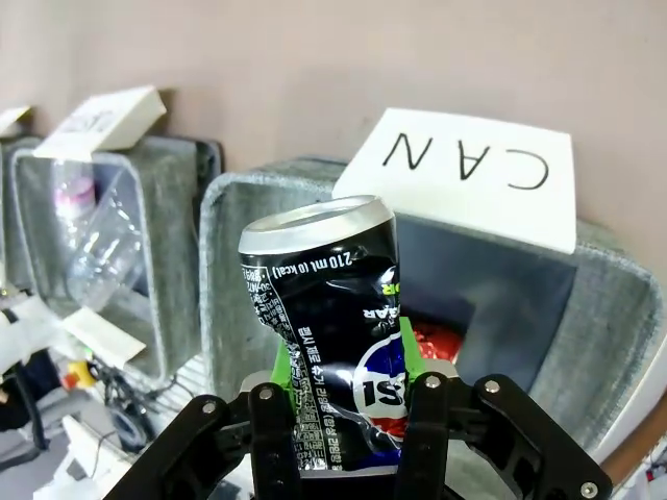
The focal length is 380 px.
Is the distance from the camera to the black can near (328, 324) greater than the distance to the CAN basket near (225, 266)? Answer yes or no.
No
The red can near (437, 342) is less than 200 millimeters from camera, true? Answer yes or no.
No
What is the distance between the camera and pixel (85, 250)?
402 millimeters
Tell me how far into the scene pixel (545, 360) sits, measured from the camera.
265 millimeters
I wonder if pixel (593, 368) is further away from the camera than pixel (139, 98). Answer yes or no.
No
